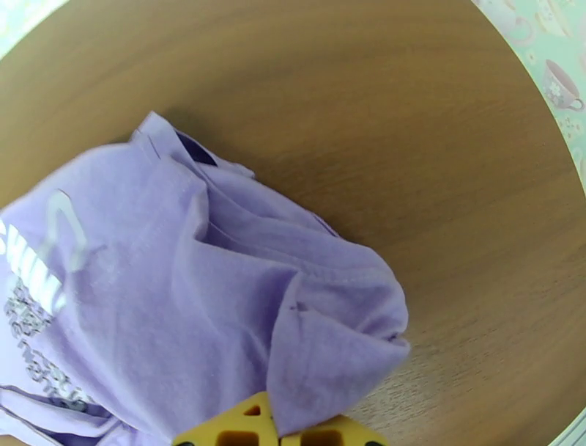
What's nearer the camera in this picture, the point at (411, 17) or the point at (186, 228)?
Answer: The point at (186, 228).
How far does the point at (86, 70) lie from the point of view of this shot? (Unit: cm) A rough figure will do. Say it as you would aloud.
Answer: Twenty centimetres.
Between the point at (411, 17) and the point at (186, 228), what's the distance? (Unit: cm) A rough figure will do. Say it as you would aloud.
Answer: Twenty-five centimetres.
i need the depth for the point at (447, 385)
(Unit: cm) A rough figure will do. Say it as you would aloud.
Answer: Sixteen centimetres.
